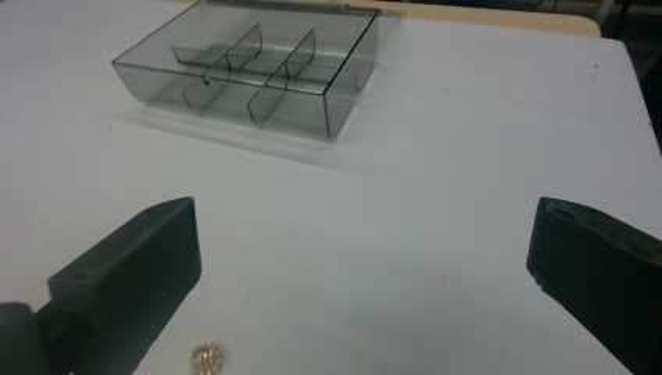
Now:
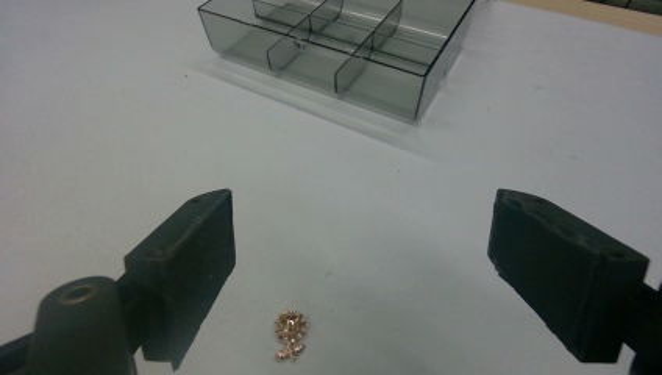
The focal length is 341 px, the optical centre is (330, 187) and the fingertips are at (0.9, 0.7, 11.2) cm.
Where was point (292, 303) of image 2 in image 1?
[207, 335]
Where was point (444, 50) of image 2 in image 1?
[343, 68]
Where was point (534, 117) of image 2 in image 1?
[445, 119]
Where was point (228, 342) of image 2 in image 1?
out of view
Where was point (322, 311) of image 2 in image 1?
[240, 338]
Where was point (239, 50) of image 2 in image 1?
[164, 96]
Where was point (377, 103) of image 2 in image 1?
[294, 127]
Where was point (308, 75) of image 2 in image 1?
[230, 111]
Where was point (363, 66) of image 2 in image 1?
[281, 95]
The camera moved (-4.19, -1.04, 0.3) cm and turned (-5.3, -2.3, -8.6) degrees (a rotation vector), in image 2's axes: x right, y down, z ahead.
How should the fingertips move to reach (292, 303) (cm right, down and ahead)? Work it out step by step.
Same point in image 1: (207, 335)
Lens distortion: small
Corrected for the turn = (207, 335) rotated by (5.3, 2.3, 8.6) degrees = (208, 279)
Shift in x = 208 - 292 = -84 px
Pixels from centre = 208 - 330 = -122 px
Depth = (focal length · move right - pixels from centre · move ahead) / shift = (341 · (-4.19) - (-122) · 0.3) / (-84) = (-1428.79 - (-36.6)) / (-84) = -1392.19 / (-84) = 16.6 cm
Right of the camera = (x - centre x) · depth / focal length = (292 - 330) · 16.6 / 341 = -1.8 cm
Down from the camera = (y - centre y) · depth / focal length = (303 - 187) · 16.6 / 341 = 5.6 cm
Offset = (right, down, depth) - fingertips = (-1.8, 5.6, 16.6) - (0.9, 0.7, 11.2) = (-2.7, 4.9, 5.4) cm
Would the fingertips close on that exact spot? no
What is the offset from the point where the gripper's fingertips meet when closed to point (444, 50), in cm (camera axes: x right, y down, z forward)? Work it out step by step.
Same point in image 1: (343, 68)
Lens distortion: small
Corrected for the turn = (343, 68) rotated by (5.3, 2.3, 8.6) degrees = (378, 35)
Shift in x = 378 - 444 = -66 px
Pixels from centre = 378 - 330 = 48 px
Depth = (focal length · move right - pixels from centre · move ahead) / shift = (341 · (-4.19) - 48 · 0.3) / (-66) = (-1428.79 - 14.4) / (-66) = -1443.19 / (-66) = 21.9 cm
Right of the camera = (x - centre x) · depth / focal length = (444 - 330) · 21.9 / 341 = 7.3 cm
Down from the camera = (y - centre y) · depth / focal length = (50 - 187) · 21.9 / 341 = -8.8 cm
Offset = (right, down, depth) - fingertips = (7.3, -8.8, 21.9) - (0.9, 0.7, 11.2) = (6.4, -9.5, 10.7) cm
Would the fingertips close on that exact spot? no
